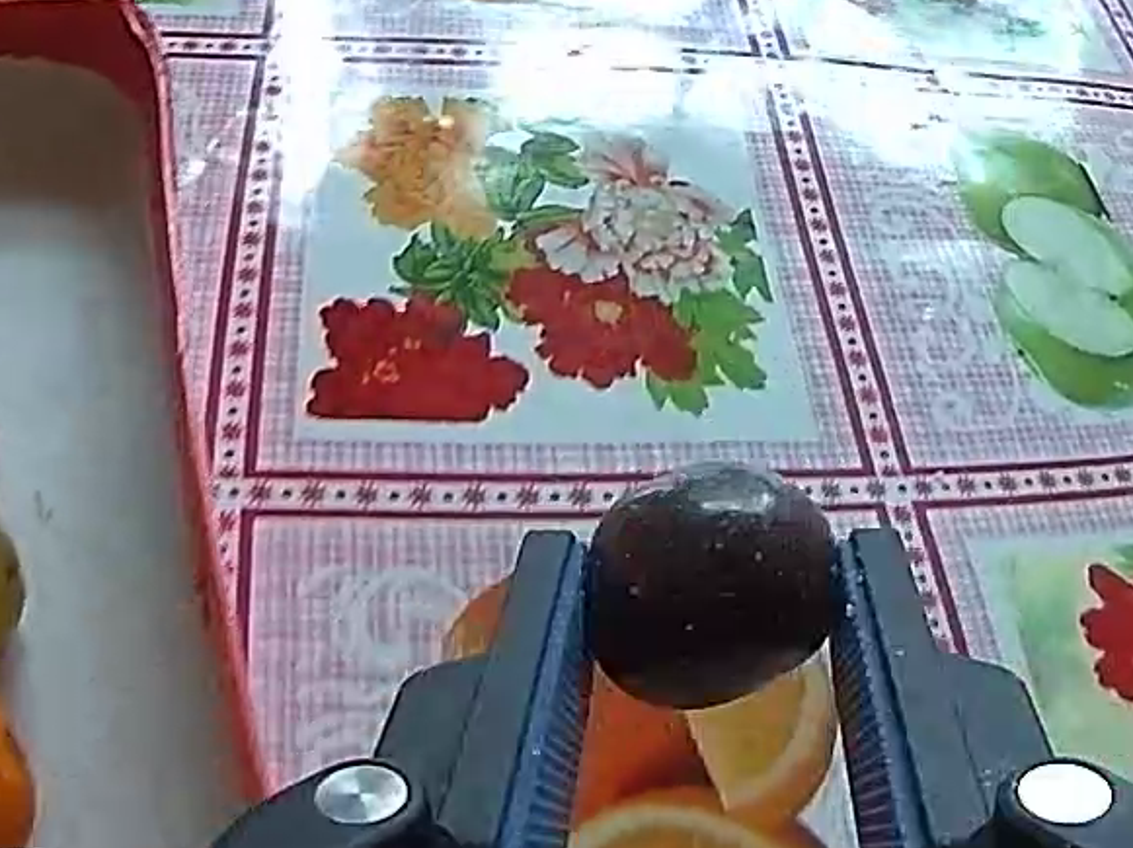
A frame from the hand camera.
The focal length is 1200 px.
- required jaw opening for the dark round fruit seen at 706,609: 2.4 cm
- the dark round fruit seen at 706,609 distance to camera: 11.1 cm
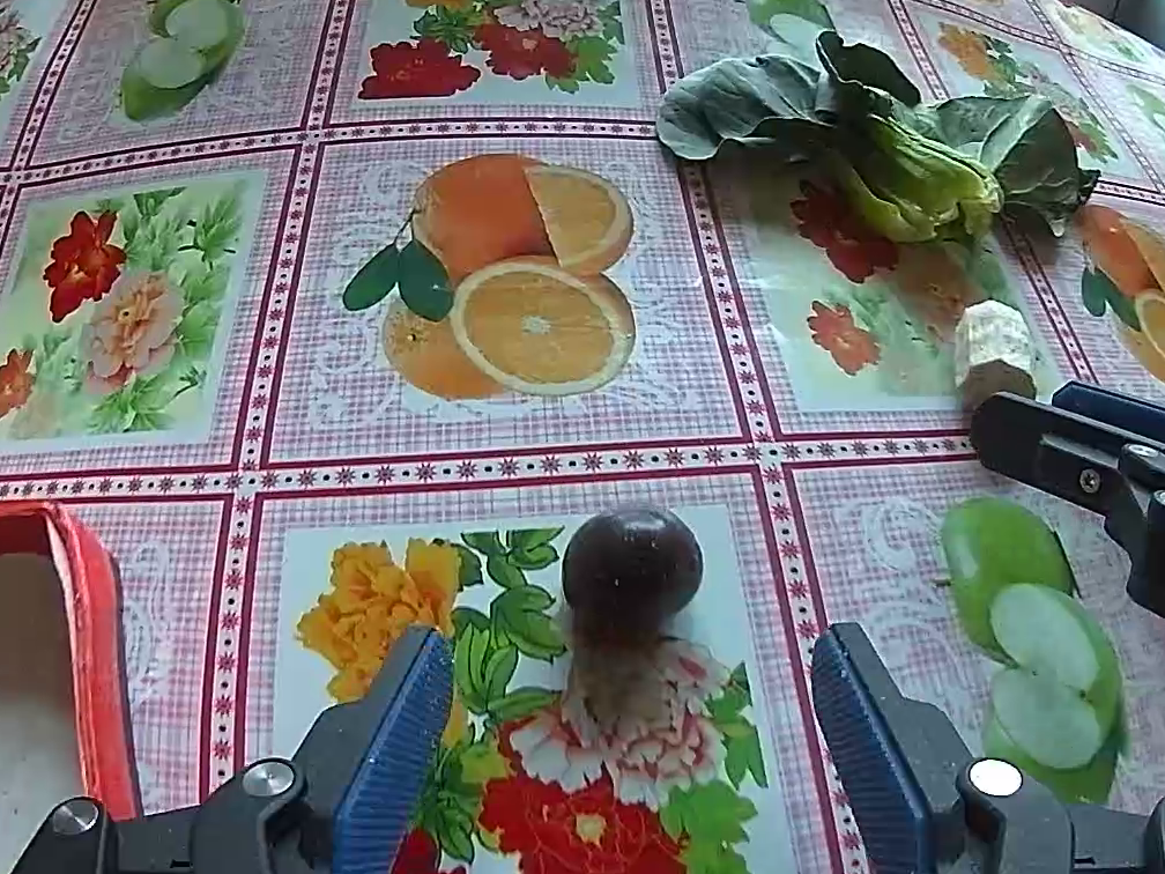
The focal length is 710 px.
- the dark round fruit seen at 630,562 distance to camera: 12.7 cm
